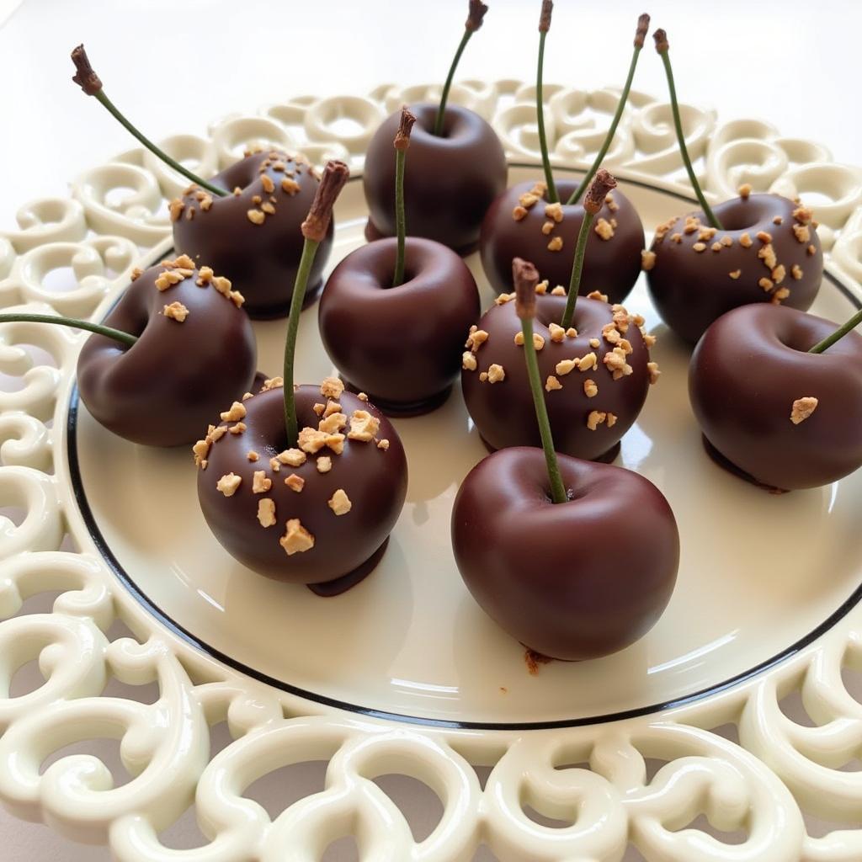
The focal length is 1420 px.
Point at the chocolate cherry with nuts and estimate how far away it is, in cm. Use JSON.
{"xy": [303, 462], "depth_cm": 18.0}
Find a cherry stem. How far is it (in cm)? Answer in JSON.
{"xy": [292, 337], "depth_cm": 17.8}
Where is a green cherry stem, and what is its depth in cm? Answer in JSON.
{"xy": [301, 279], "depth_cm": 17.3}
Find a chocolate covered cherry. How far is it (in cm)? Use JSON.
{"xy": [566, 551], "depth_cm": 17.0}
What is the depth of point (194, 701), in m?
0.17
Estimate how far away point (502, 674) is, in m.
0.18
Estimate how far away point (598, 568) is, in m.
0.17
